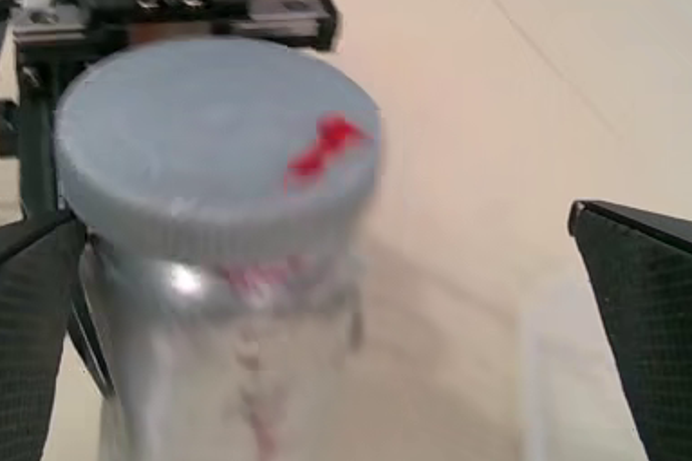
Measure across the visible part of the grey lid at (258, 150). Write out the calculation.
Actual span: about 4.3 cm
Opposite edges: (56, 150), (380, 150)
Span in pixels = 380 - 56 = 324 px
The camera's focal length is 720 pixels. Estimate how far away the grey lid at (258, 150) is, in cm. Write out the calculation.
Distance from the camera = focal length * actual span / span in pixels = 720 * 4.3 / 324 = 9.6 cm
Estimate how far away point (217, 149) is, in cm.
9.4
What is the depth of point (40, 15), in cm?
14.8
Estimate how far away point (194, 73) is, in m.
0.111
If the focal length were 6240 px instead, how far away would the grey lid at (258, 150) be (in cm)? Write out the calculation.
Distance from the camera = focal length * actual span / span in pixels = 6240 * 4.3 / 324 = 82.8 cm
